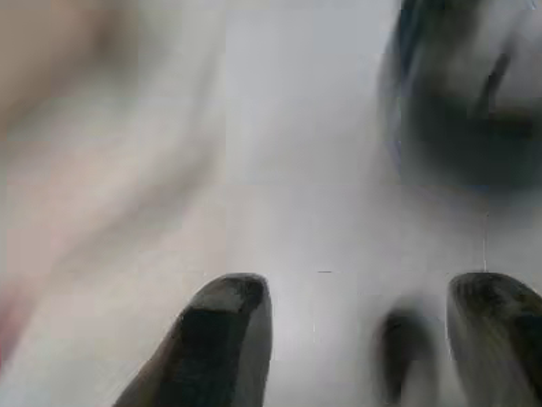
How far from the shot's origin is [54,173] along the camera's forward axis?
793 millimetres

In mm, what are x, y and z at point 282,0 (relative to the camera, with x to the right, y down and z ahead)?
(17, -285, 805)

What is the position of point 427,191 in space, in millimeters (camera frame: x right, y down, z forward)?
(208, -17, 728)

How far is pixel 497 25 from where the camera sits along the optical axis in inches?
21.39

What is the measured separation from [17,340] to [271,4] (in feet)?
1.88

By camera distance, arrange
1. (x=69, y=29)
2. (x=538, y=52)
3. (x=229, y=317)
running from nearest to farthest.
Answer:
(x=229, y=317), (x=538, y=52), (x=69, y=29)

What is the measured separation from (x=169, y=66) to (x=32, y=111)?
20.5 centimetres

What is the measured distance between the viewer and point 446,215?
28.11 inches

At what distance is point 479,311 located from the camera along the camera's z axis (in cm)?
7.9

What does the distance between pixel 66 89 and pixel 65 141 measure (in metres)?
0.08

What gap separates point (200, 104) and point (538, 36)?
1.432ft

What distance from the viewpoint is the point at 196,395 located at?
0.06m

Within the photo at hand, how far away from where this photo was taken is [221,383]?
0.205 ft

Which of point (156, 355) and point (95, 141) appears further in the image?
point (95, 141)

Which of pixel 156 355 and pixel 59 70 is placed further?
pixel 59 70

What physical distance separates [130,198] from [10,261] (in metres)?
0.19

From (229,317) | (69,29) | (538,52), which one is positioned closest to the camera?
(229,317)

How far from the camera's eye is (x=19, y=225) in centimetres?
78.4

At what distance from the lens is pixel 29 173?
31.49 inches

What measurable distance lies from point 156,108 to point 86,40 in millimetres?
130

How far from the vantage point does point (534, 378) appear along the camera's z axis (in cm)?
6.5

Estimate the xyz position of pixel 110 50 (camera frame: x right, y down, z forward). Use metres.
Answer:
(-0.226, -0.215, 0.819)

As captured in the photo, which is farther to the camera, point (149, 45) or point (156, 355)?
point (149, 45)
